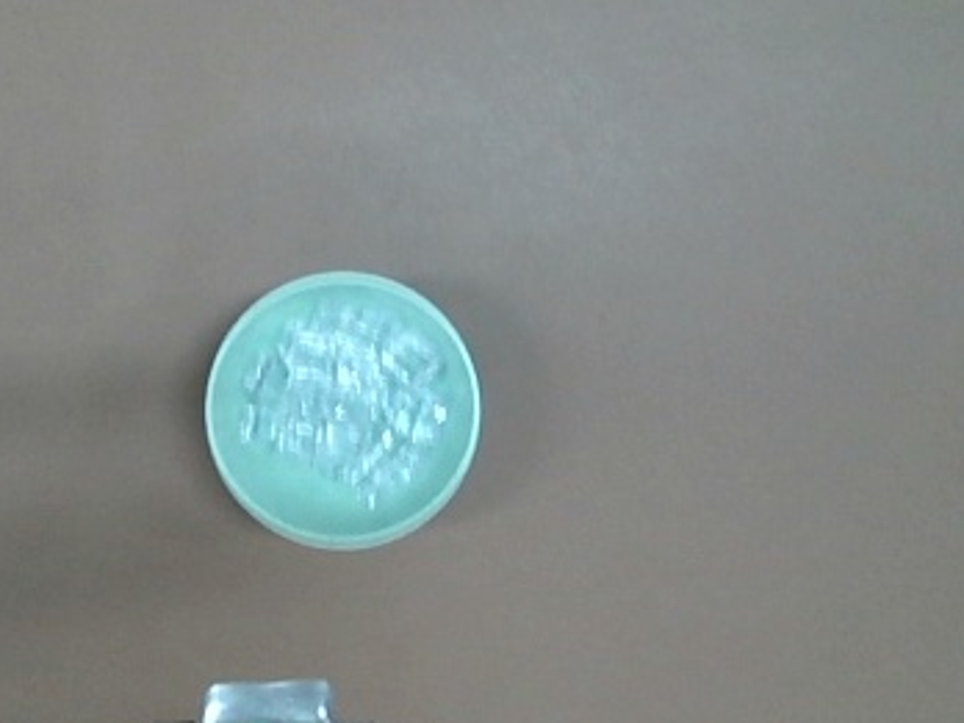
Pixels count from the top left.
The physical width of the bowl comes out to fourteen centimetres.
